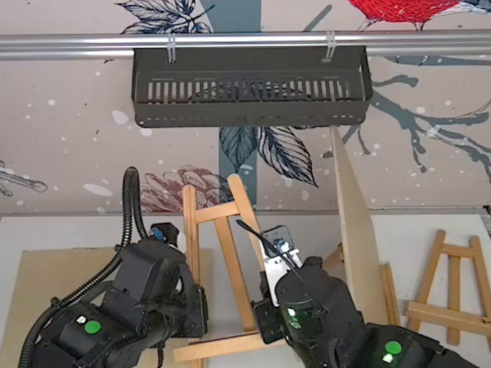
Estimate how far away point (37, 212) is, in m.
1.256
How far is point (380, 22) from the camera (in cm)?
94.5
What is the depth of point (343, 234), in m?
0.763
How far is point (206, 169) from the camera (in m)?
1.196
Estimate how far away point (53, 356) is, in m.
0.505
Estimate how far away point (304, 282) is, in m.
0.541
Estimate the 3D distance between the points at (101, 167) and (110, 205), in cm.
11.4
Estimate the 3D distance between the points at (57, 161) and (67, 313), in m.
0.708
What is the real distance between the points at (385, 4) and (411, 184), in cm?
42.5
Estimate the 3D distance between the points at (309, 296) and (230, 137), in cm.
67.3
